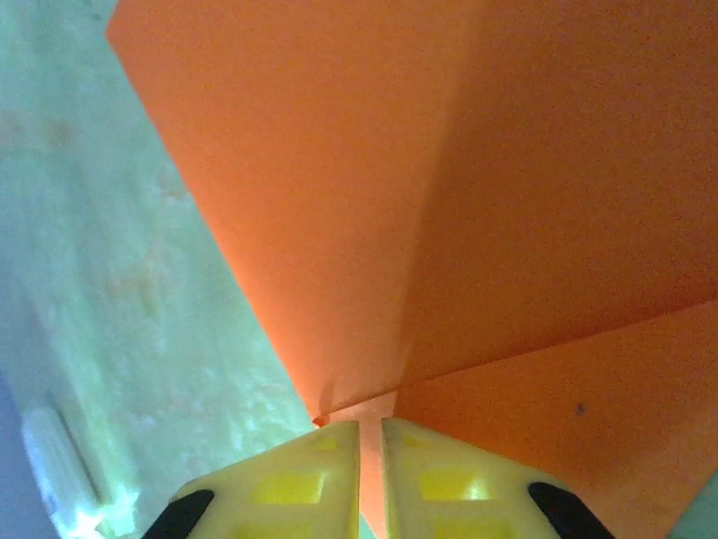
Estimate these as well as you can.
[INFO] measured depth of the spot at (206,46) (meters): 0.109
[INFO] sensor-to-spot at (48,270) distance (meters): 0.259
[INFO] direct distance the spot at (206,46)–the spot at (189,386) (meters): 0.125
[INFO] the spot at (189,386) observed depth (meters): 0.173
[INFO] more distant of the spot at (452,329) / the spot at (640,344): spot at (452,329)
[INFO] d(the spot at (48,270), the spot at (640,344)) (meters): 0.300
